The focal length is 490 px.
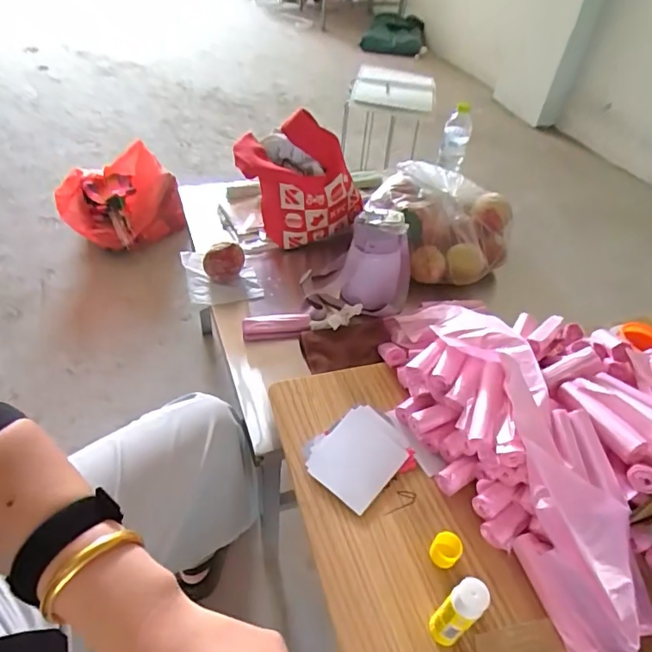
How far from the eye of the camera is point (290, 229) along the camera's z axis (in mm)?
1071

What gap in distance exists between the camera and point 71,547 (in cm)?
29.4

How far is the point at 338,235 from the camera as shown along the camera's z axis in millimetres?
1085

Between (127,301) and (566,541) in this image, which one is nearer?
(566,541)

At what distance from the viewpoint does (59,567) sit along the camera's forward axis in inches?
11.42

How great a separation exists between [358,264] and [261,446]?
0.359 metres

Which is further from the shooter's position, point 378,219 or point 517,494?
point 378,219

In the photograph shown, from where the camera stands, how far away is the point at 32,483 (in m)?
0.314

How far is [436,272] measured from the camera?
0.959m

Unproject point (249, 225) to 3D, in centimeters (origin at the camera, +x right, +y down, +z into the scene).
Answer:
(-18.1, -23.9, 115.7)

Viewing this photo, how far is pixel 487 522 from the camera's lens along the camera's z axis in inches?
22.13

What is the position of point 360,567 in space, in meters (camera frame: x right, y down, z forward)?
(0.038, 0.266, 0.540)

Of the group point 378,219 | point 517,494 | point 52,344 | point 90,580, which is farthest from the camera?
point 52,344

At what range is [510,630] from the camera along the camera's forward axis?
49.9 cm

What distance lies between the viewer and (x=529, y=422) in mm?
565

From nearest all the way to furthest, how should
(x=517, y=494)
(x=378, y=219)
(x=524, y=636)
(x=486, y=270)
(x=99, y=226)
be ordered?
(x=524, y=636), (x=517, y=494), (x=378, y=219), (x=486, y=270), (x=99, y=226)

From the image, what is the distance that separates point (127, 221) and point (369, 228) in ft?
4.757

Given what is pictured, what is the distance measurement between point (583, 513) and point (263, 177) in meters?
0.842

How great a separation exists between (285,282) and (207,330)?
0.622m

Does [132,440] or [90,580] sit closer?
[90,580]

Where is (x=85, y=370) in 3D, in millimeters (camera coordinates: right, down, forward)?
(-718, 133, 1455)

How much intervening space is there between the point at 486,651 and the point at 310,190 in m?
0.792

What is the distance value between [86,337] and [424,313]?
3.939 ft
